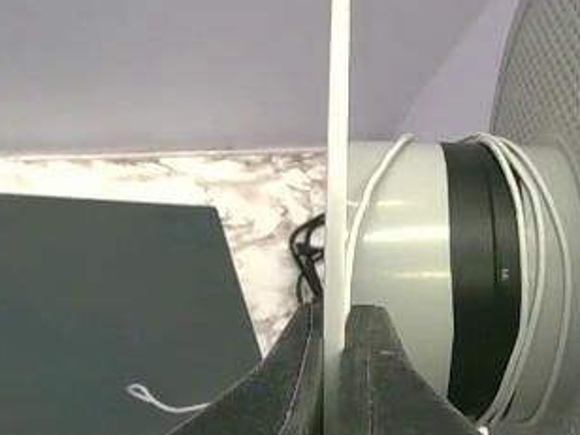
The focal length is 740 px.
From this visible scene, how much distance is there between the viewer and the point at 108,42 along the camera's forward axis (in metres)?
0.74

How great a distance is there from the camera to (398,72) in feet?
3.25

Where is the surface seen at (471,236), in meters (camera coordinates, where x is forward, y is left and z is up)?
(0.173, -0.044, -0.005)

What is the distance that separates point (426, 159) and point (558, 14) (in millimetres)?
54

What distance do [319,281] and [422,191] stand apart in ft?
2.19

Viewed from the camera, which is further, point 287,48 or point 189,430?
point 287,48

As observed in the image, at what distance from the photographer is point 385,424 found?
0.279ft

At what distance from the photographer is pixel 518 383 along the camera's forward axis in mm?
175

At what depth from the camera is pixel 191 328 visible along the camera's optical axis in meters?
0.69

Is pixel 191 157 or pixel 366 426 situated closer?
pixel 366 426

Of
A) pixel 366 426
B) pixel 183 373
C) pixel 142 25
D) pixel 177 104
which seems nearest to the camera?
pixel 366 426

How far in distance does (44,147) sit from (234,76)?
0.719ft

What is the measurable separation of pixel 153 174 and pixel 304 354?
77.1 cm

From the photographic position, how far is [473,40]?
977mm

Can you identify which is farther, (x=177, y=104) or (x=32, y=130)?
(x=177, y=104)

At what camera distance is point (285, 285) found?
2.757ft

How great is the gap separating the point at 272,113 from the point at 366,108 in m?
0.15

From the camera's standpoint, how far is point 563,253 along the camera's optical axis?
0.17 metres

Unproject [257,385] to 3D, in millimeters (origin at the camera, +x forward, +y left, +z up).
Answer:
(101, 4, -23)

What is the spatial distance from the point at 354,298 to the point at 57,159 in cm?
70.4

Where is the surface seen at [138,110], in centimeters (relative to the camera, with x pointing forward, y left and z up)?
(83.5, 16.4, 11.7)

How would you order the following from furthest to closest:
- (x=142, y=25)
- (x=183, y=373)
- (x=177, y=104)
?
1. (x=177, y=104)
2. (x=142, y=25)
3. (x=183, y=373)

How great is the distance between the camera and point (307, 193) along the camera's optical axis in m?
0.96
